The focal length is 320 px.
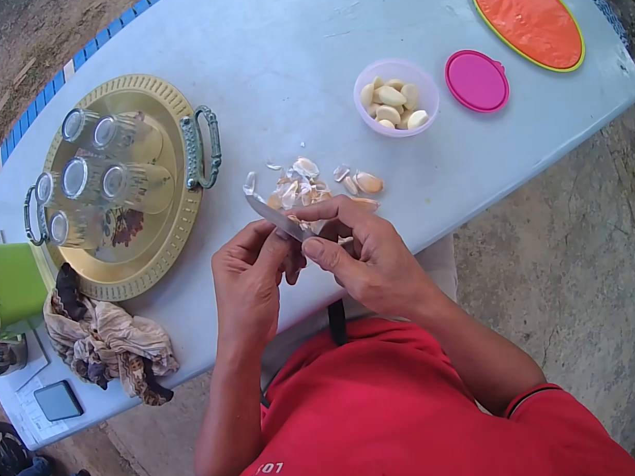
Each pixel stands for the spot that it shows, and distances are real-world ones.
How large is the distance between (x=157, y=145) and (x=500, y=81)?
491mm

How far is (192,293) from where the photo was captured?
15.75 inches

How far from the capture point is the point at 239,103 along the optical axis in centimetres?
38.9

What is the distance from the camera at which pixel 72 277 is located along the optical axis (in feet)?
1.232

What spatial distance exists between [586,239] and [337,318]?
3.895 ft

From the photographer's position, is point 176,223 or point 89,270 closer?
point 176,223

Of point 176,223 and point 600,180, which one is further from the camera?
point 600,180

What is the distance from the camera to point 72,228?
1.335 feet

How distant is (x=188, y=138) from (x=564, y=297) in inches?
52.81

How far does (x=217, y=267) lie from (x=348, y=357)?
213mm

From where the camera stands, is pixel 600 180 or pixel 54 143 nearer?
pixel 54 143

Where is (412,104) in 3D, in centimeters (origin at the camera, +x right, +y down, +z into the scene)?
(11.6, -16.6, 35.5)

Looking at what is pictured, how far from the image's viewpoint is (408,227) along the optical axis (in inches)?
15.00

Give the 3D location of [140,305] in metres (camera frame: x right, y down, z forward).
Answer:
(-0.259, 0.095, 0.403)

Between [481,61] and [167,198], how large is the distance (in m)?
0.475

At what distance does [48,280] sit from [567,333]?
5.339 feet

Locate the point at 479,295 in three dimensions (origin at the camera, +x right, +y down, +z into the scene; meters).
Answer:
(0.575, 0.198, 1.012)

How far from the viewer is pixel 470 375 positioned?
0.974 ft

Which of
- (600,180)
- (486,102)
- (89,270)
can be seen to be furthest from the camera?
(600,180)

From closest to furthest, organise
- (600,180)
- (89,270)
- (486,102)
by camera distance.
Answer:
(486,102) < (89,270) < (600,180)

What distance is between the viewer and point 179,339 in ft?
1.321

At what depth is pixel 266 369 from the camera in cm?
48.7

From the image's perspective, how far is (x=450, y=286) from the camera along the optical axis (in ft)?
1.709
